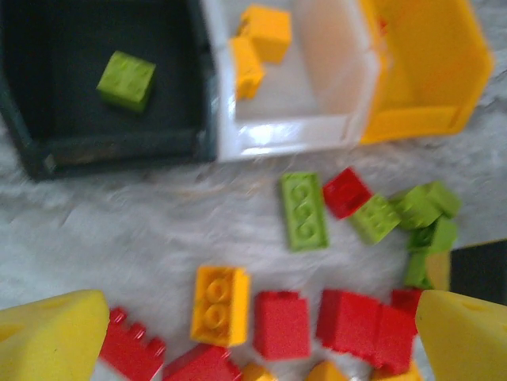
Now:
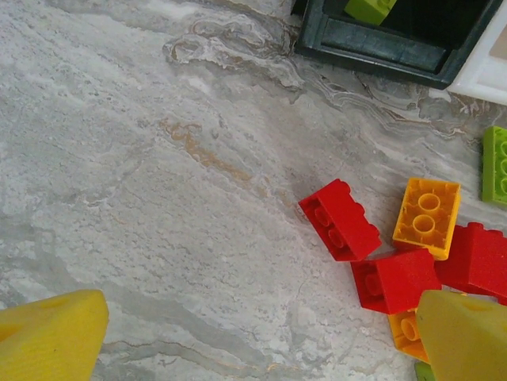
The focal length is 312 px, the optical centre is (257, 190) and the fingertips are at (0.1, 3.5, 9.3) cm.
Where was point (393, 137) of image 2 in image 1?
[186, 219]
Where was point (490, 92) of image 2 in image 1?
[260, 152]
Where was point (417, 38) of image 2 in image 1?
[168, 128]
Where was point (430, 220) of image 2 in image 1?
[220, 308]
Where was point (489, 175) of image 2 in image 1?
[289, 225]
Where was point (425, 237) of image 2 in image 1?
[219, 328]
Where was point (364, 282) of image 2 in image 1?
out of view
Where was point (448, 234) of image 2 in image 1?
[235, 321]
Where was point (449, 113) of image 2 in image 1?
[244, 168]
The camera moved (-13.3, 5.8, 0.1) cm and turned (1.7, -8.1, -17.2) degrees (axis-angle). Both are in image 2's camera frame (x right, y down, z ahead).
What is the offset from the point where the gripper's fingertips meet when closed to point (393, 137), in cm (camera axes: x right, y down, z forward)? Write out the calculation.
Match in image 1: (186, 219)
Lens distortion: small
Without the rotation = (186, 219) rotated by (-1.7, 8.1, 17.2) degrees = (224, 212)
Disparity in x = 224 - 393 = -169 px
Pixels from centre = 224 - 257 = -33 px
Depth = (focal length * move right - pixels from centre * move ahead) / disparity = (312 * (-13.3) - (-33) * 0.1) / (-169) = (-4149.6 - (-3.3)) / (-169) = -4146.3 / (-169) = 24.5 cm
Right of the camera = (x - centre x) * depth / focal length = (393 - 257) * 24.5 / 312 = 10.7 cm
Down from the camera = (y - centre y) * depth / focal length = (137 - 190) * 24.5 / 312 = -4.2 cm
From the fingertips = (right, down, depth) - fingertips = (10.7, -4.2, 24.5) - (0.1, 3.5, 9.3) = (10.6, -7.7, 15.2) cm
Would the fingertips close on that exact spot? no
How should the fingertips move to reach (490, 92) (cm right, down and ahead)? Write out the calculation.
Match in image 1: (260, 152)
Lens distortion: small
Without the rotation = (260, 152) rotated by (-1.7, 8.1, 17.2) degrees = (314, 170)
Disparity in x = 314 - 490 = -176 px
Pixels from centre = 314 - 257 = 57 px
Depth = (focal length * move right - pixels from centre * move ahead) / disparity = (312 * (-13.3) - 57 * 0.1) / (-176) = (-4149.6 - 5.7) / (-176) = -4155.3 / (-176) = 23.6 cm
Right of the camera ~ 17.9 cm
Down from the camera ~ -7.6 cm
From the fingertips = (right, down, depth) - fingertips = (17.9, -7.6, 23.6) - (0.1, 3.5, 9.3) = (17.8, -11.1, 14.3) cm
Would the fingertips close on that exact spot? no
